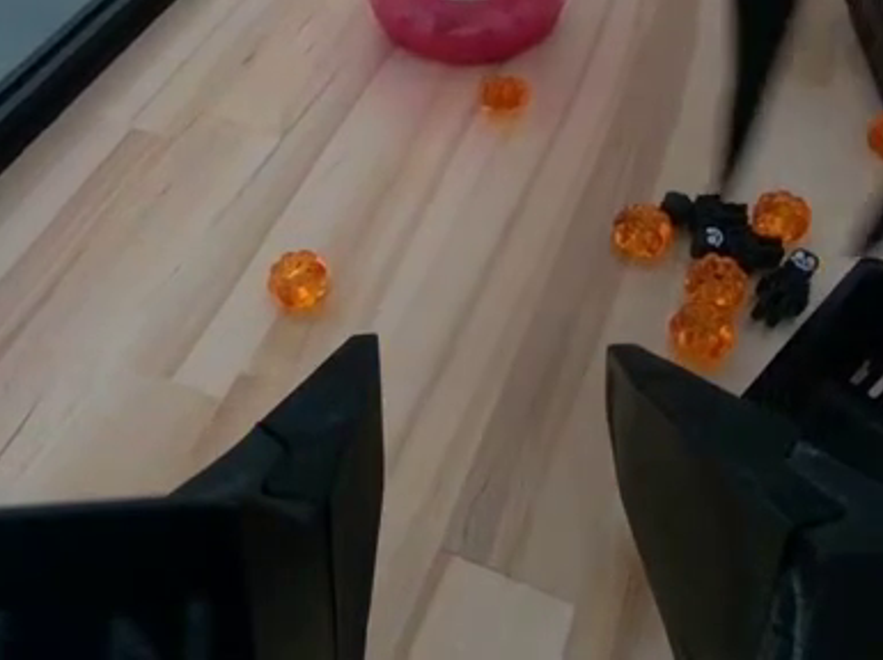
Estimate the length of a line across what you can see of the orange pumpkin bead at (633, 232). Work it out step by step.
Actual size ≈ 2.3 cm
Edge pixels: (613, 232), (670, 232)
Size in pixels = 670 − 613 = 57 px
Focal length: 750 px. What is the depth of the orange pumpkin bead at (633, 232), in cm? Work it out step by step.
Distance from the camera = focal length × actual size ÷ size in pixels = 750 × 2.3 ÷ 57 = 30.3 cm
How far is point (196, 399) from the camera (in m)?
0.268
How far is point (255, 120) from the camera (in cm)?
35.1
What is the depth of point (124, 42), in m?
0.383
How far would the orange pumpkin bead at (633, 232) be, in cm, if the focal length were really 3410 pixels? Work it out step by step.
Distance from the camera = focal length × actual size ÷ size in pixels = 3410 × 2.3 ÷ 57 = 137.6 cm
